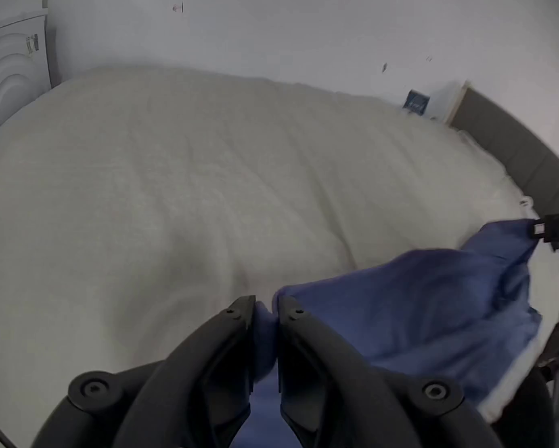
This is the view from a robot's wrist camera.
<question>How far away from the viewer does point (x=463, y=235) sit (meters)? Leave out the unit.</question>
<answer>0.38</answer>
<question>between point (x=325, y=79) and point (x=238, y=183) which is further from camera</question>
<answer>point (x=325, y=79)</answer>
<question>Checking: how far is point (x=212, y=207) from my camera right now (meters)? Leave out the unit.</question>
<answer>0.28</answer>
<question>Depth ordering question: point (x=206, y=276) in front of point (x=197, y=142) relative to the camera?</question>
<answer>yes</answer>
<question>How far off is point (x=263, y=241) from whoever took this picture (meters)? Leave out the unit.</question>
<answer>0.26</answer>
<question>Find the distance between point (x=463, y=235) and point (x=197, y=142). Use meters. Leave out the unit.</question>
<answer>0.55</answer>
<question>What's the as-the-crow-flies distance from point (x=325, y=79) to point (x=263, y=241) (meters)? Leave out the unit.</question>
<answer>0.97</answer>
